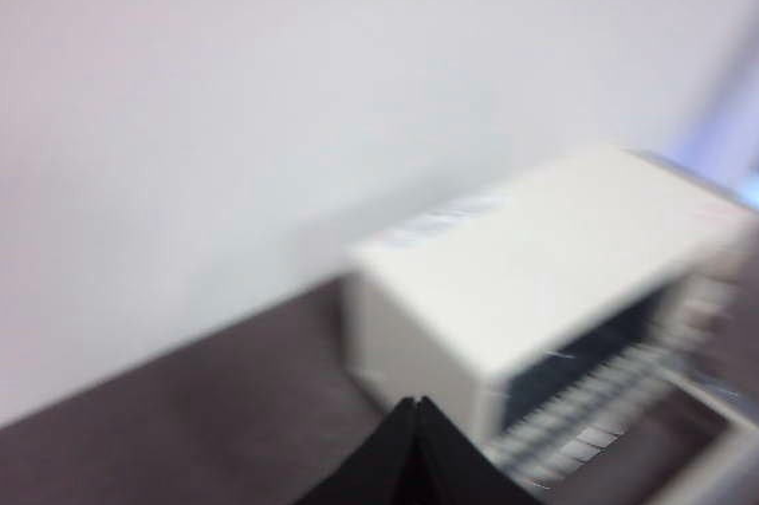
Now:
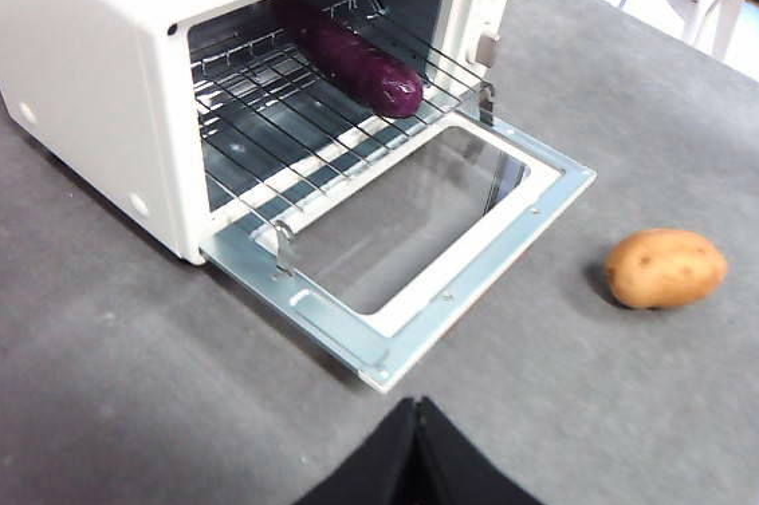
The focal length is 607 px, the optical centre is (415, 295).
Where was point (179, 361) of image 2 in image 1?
out of view
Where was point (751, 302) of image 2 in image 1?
out of view
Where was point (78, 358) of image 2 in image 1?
out of view
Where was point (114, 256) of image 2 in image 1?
hidden
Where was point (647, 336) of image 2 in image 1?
out of view
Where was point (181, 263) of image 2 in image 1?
hidden
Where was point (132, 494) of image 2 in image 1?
out of view
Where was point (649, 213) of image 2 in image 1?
out of view
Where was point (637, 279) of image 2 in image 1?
out of view
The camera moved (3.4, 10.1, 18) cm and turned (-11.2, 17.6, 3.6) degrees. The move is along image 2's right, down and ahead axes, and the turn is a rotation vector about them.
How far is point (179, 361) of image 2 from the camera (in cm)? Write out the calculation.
Match in image 1: out of view, so can't triangulate
Depth by eye ≈ 39.9 cm
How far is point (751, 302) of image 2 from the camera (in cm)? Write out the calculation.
Match in image 1: out of view, so can't triangulate
Depth by eye ≈ 52.5 cm
